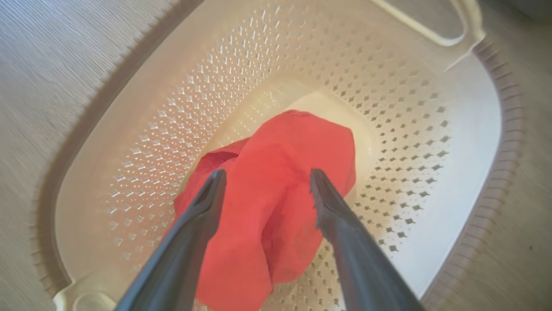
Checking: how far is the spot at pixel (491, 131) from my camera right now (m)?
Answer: 0.138m
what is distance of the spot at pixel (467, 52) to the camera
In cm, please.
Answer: 13.4cm
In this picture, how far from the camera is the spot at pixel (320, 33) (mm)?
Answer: 194mm
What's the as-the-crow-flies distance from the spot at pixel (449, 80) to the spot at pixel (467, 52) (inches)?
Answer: 1.0in
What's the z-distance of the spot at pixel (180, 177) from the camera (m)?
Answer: 0.234m
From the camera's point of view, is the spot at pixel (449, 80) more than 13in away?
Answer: no
